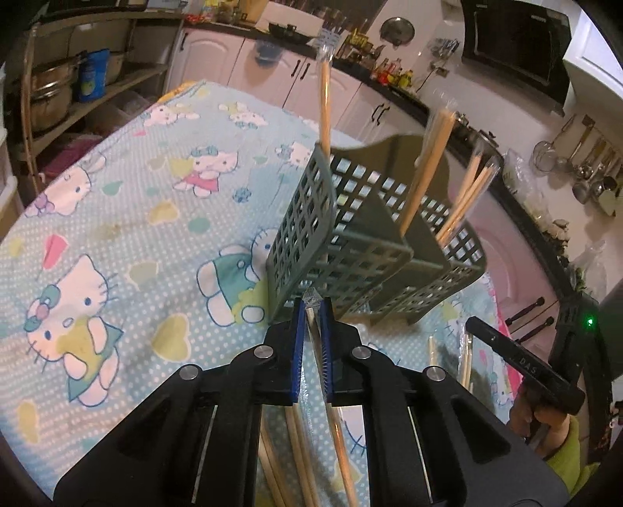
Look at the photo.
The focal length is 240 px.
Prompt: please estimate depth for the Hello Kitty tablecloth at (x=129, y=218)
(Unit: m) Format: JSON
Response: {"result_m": 0.18}

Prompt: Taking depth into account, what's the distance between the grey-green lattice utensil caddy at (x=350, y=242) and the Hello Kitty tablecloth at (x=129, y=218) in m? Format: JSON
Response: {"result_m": 0.20}

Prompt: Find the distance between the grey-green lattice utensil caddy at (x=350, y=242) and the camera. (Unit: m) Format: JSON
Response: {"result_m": 0.13}

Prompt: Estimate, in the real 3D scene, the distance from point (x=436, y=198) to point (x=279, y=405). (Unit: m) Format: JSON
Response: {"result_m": 0.22}

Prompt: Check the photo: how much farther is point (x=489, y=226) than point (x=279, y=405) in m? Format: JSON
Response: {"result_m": 0.48}

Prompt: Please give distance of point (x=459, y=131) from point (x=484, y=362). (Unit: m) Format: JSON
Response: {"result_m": 0.85}

